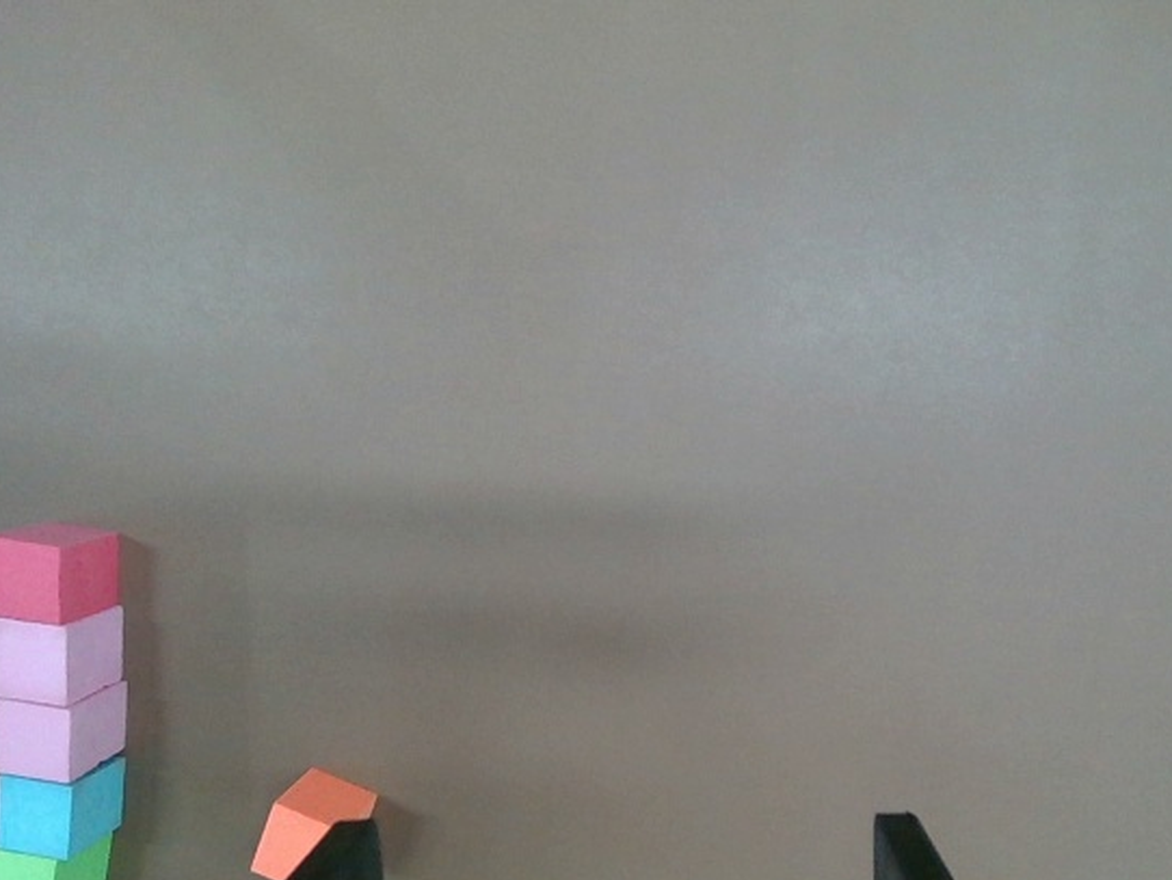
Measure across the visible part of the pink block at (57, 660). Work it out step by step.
Real size ≈ 6.3 cm
Endpoints: (54, 624), (61, 706)
Size in pixels = √((61 - 54)² + (706 - 624)²) = 82 px
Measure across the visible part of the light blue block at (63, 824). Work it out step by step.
Real size ≈ 5.8 cm
Endpoints: (57, 784), (68, 856)
Size in pixels = √((68 - 57)² + (856 - 784)²) = 73 px
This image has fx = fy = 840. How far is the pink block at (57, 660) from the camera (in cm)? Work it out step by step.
Distance from the camera = focal length · real size / size in pixels = 840 · 6.3 / 82 = 64.5 cm
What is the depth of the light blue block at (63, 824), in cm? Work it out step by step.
Distance from the camera = focal length · real size / size in pixels = 840 · 5.8 / 73 = 66.7 cm
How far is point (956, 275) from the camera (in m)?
0.59
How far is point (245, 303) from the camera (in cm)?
63.0
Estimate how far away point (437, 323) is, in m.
0.62
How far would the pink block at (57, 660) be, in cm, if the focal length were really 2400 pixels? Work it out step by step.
Distance from the camera = focal length · real size / size in pixels = 2400 · 6.3 / 82 = 184.4 cm
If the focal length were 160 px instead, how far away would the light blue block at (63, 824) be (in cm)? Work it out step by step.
Distance from the camera = focal length · real size / size in pixels = 160 · 5.8 / 73 = 12.7 cm
